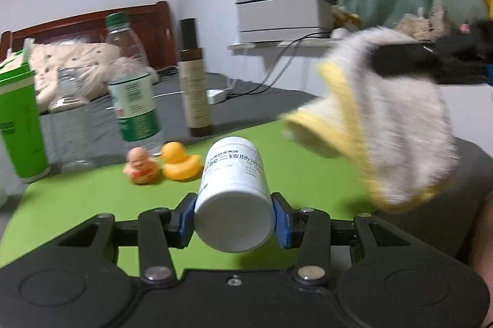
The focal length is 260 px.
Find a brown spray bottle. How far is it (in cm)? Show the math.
Location: (195, 83)
Endpoints: (179, 79), (206, 76)
Size in the image = sqrt((206 - 179)**2 + (79 - 76)**2) = 27 px
Actual size ~ 4.4 cm
Depth = focal length * actual size / size in the image = 260 * 4.4 / 27 = 42.4 cm
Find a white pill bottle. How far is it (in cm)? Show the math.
Location: (234, 192)
Endpoints: (198, 195), (270, 195)
Size in the image = 270 - 198 = 72 px
Actual size ~ 3.6 cm
Depth = focal length * actual size / size in the image = 260 * 3.6 / 72 = 13.0 cm
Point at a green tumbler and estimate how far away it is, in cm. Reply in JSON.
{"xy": [18, 122], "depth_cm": 27.1}
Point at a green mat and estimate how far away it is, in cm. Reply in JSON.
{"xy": [300, 161], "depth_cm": 31.8}
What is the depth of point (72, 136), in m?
0.334
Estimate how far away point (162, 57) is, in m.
1.910
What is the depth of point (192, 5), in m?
1.600
